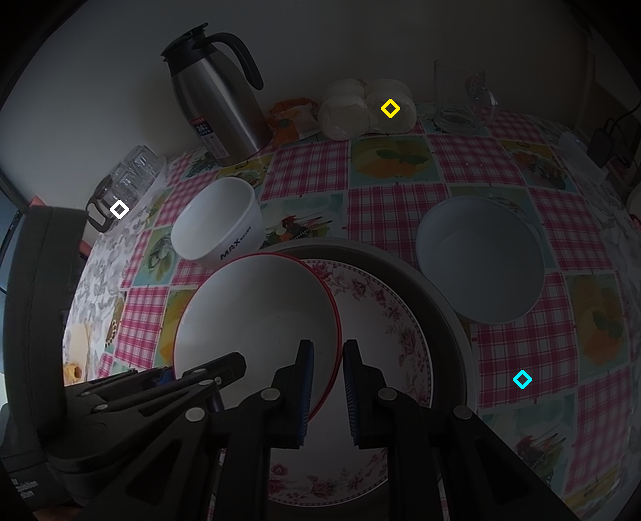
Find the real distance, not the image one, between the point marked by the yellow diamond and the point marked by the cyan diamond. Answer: 36.2 cm.
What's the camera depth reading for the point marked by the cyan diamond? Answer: 15.3 cm.
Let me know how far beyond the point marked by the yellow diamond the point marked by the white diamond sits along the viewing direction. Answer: 16.9 cm.
